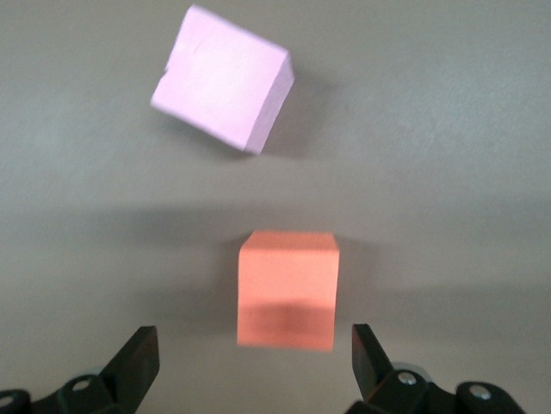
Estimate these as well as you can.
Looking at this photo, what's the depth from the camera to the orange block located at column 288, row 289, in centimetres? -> 20.0 cm from the camera.
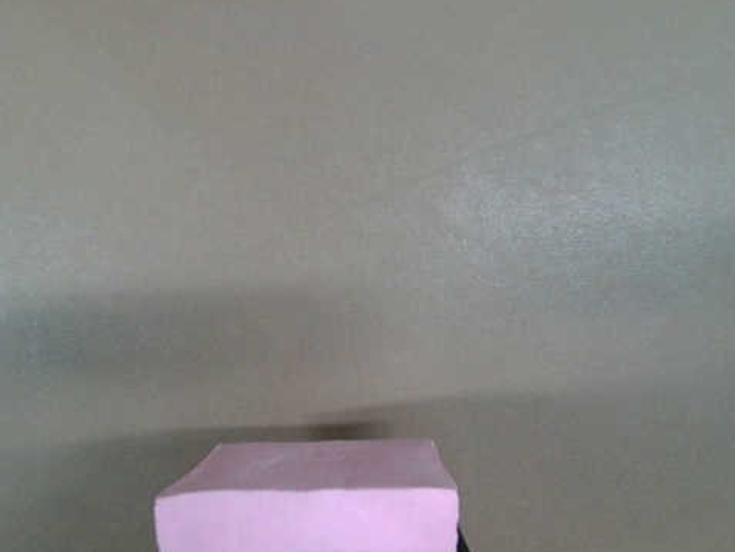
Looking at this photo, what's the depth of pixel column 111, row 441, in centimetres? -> 21.0 cm from the camera.
